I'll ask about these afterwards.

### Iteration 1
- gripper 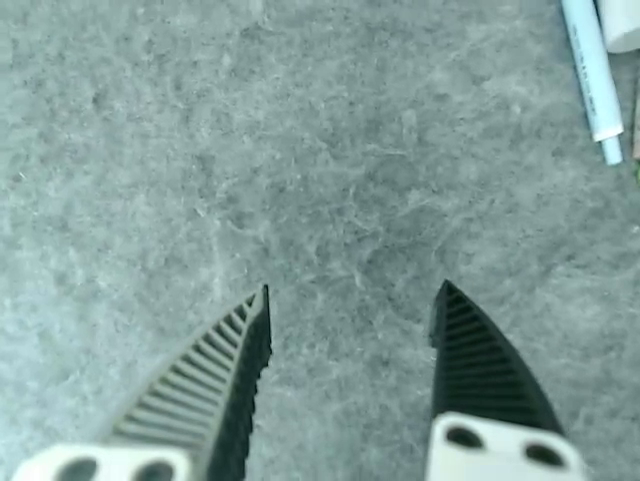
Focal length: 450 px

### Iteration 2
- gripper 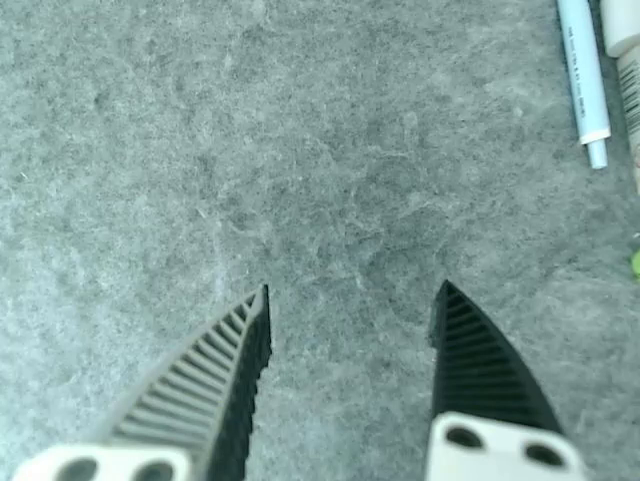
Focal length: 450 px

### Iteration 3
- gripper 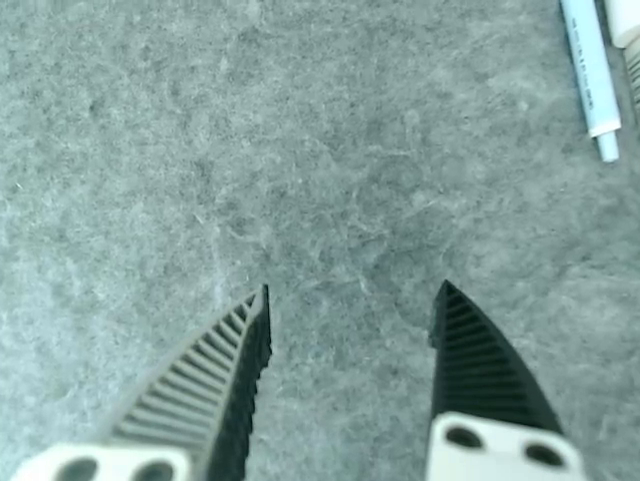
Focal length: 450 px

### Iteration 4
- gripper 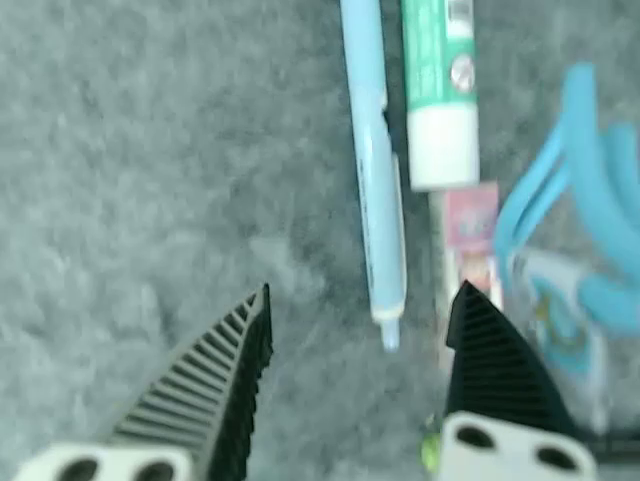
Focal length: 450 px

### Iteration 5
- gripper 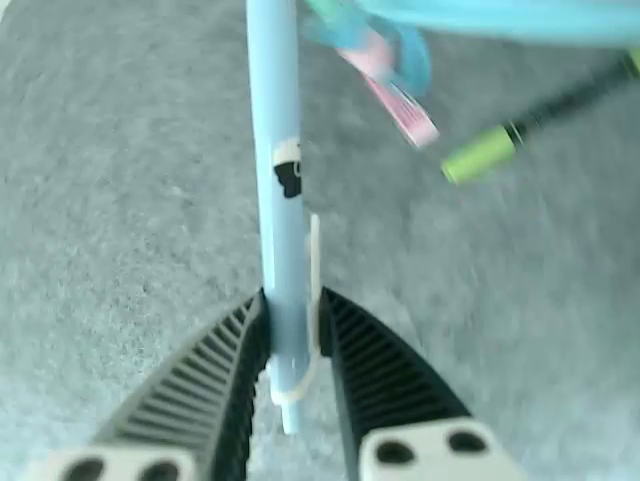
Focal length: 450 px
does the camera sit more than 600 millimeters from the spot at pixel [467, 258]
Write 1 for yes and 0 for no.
0
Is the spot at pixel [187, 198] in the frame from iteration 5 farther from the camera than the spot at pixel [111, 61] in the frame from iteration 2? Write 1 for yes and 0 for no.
1
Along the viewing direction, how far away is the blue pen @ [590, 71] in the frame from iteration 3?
172 millimeters
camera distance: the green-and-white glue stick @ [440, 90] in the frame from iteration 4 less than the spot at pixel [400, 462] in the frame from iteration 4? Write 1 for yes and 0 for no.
1
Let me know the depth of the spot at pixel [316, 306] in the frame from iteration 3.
163 millimeters
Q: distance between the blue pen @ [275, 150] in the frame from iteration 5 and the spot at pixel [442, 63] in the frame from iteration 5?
205 millimeters
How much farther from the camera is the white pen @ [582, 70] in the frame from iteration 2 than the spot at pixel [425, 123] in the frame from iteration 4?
51 millimeters
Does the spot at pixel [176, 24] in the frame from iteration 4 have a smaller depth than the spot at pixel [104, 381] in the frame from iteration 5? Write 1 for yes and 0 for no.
1
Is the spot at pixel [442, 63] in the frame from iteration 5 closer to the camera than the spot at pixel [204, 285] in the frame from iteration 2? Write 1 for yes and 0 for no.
0
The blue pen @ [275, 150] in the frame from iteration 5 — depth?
108 millimeters
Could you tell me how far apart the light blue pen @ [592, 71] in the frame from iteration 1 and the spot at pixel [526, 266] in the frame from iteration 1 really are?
83 millimeters
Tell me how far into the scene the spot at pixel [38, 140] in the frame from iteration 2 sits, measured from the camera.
182 millimeters
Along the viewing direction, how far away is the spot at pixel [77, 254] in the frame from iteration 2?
174 millimeters
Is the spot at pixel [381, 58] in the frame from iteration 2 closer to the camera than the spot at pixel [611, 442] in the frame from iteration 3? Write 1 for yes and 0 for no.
0
